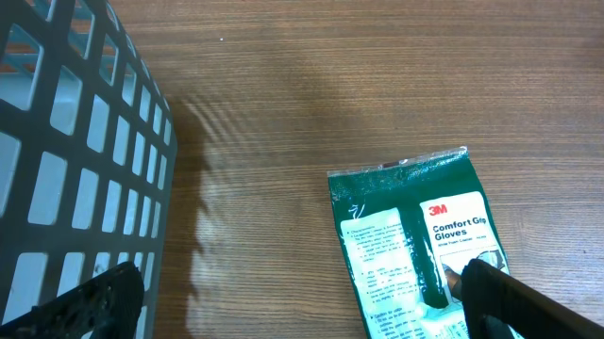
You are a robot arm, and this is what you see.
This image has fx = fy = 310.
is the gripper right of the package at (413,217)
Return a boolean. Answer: false
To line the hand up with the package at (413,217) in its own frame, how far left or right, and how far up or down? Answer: It's 3.7 in right and 3.1 in down.
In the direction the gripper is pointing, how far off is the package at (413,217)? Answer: Around 5.7 in to go.
